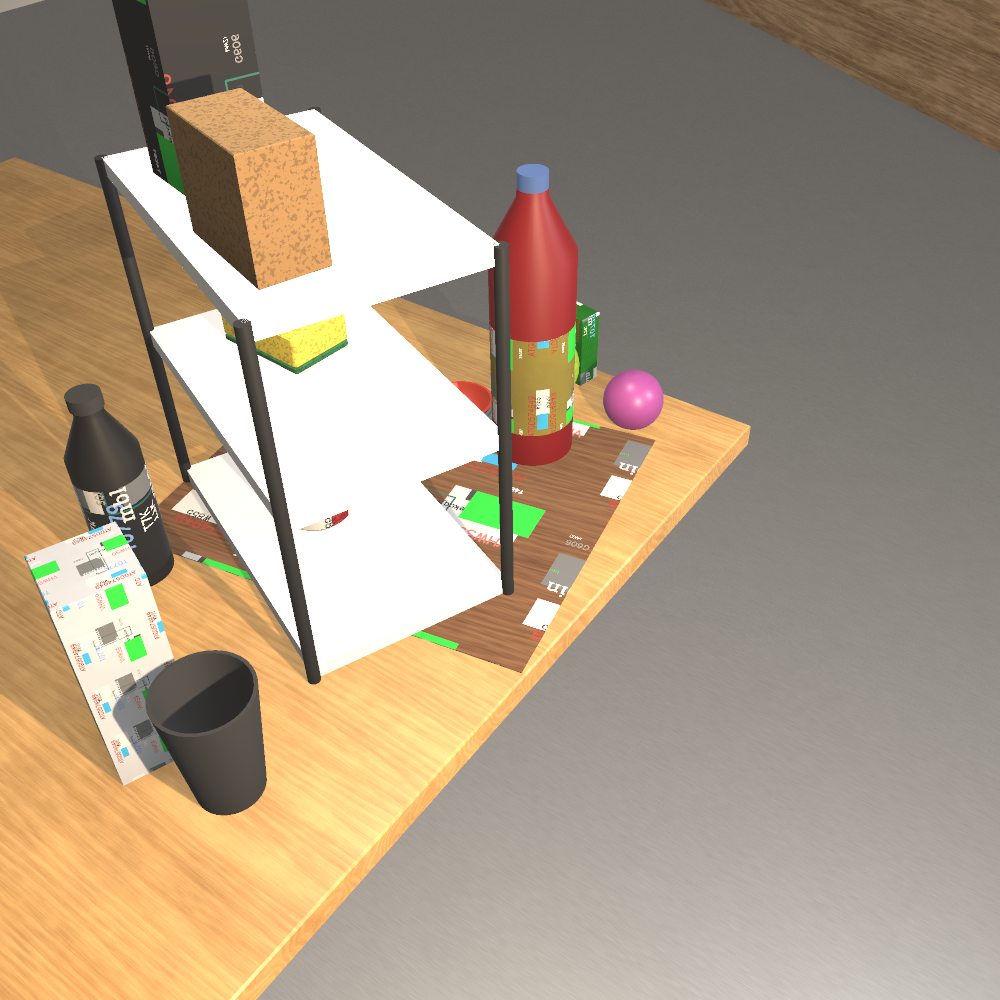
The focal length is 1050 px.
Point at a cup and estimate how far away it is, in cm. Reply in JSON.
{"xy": [205, 705], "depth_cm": 81.1}
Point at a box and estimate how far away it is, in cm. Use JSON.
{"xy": [108, 639], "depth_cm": 74.3}
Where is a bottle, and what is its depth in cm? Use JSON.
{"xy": [538, 321], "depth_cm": 101.6}
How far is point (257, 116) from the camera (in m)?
0.70
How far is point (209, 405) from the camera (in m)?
0.91
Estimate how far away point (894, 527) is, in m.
2.11
